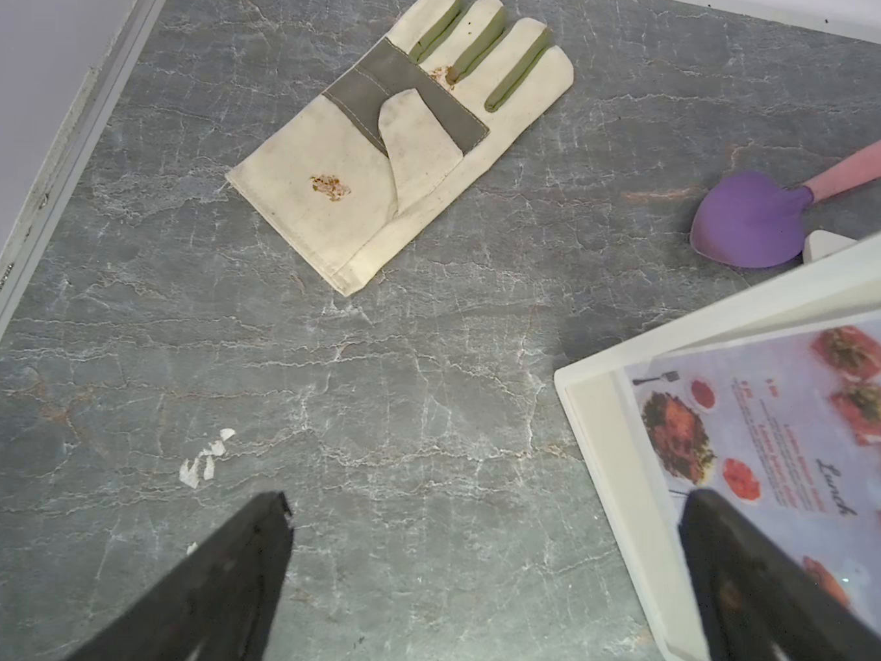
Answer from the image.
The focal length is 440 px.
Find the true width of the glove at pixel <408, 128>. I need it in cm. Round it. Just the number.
13
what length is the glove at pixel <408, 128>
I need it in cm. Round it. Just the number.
25
